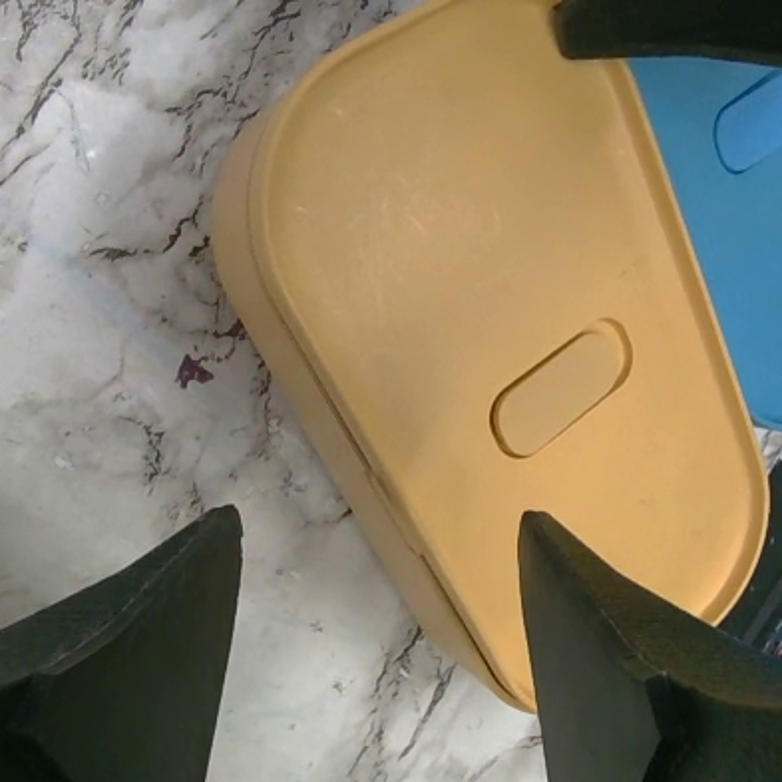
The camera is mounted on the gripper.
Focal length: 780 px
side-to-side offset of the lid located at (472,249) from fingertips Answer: Just about 20 mm right.
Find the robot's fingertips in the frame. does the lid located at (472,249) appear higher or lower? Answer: In the frame, the lid located at (472,249) appears higher than the robot's fingertips.
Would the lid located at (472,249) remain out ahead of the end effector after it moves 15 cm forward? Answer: no
